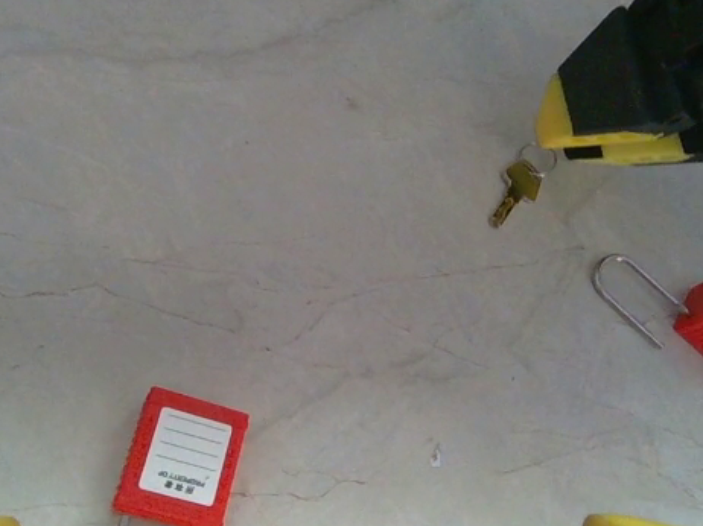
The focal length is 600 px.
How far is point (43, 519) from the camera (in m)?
0.209
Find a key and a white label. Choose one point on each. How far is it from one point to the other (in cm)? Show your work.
Key: pixel (522, 177), depth ≈ 33.5 cm
White label: pixel (187, 453), depth ≈ 21.2 cm
Offset across the image ≈ 21.0 cm
Depth offset = 33.5 - 21.2 = 12.3 cm
Straight-line distance = √(offset across the image² + depth offset²) = √(21.0² + 12.3²) = 24.3 cm
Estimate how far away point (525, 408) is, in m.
0.288
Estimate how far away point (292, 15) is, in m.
0.328
